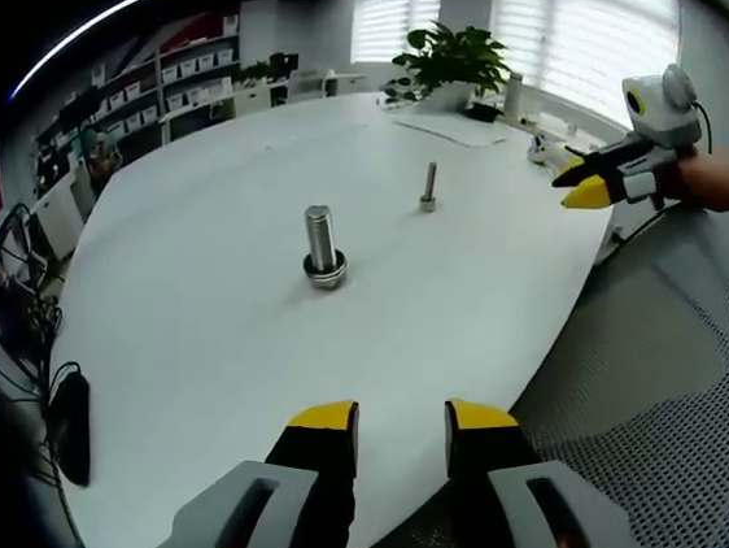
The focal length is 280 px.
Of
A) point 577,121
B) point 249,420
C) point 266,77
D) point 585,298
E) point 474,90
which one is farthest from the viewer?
point 266,77

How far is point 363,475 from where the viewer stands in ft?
0.417

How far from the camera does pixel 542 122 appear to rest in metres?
0.993

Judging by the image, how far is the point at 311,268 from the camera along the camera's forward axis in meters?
0.225

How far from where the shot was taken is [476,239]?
27.9 cm

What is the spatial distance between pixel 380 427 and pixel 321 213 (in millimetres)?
149

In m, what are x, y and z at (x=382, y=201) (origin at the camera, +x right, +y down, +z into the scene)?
(0.021, -0.090, 0.335)

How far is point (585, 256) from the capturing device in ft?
0.859

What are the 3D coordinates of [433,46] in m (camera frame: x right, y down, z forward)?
(0.212, -0.807, 0.697)

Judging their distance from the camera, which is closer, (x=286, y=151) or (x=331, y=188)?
(x=331, y=188)

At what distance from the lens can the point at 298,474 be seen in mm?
59

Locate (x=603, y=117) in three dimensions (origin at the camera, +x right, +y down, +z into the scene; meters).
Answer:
(2.047, -1.434, 1.417)

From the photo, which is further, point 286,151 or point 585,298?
point 286,151

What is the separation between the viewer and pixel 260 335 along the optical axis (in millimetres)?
199

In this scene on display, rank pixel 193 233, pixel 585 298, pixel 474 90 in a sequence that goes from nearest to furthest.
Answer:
pixel 585 298 → pixel 193 233 → pixel 474 90

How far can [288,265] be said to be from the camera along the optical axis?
0.255 metres

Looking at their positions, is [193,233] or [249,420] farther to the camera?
[193,233]

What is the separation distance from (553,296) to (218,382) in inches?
11.74

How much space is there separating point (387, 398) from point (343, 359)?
41mm

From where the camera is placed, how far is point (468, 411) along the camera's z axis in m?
0.092

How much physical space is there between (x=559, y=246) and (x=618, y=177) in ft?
0.441

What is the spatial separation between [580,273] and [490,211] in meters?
0.142

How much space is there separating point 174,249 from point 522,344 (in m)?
0.385
